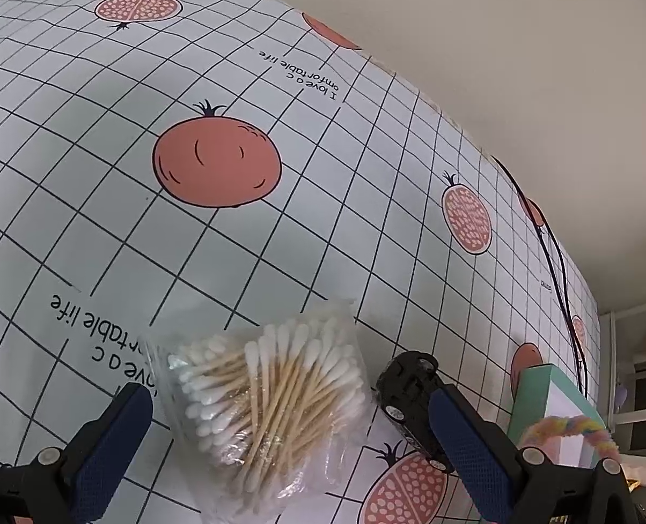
Would you say the teal box or point (254, 472) is farther from the camera? Answer: the teal box
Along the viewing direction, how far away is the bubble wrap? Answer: bubble wrap not found
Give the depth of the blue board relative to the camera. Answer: no blue board in this image
